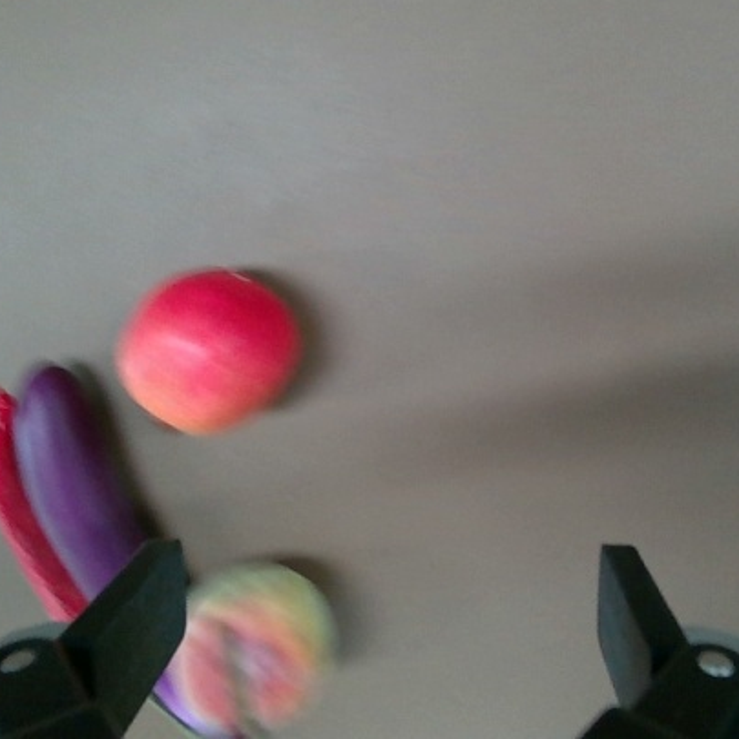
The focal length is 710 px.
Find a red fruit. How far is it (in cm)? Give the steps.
Location: (210, 345)
Edge pixels: (157, 416), (260, 283)
Size in the image = √((260 - 157)² + (416 - 283)²) = 168 px
Physical size ≈ 7.9 cm
Depth = focal length · physical size / size in the image = 710 · 7.9 / 168 = 33.4 cm
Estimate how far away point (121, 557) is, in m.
0.364
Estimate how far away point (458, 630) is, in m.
0.382
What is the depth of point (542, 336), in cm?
35.5
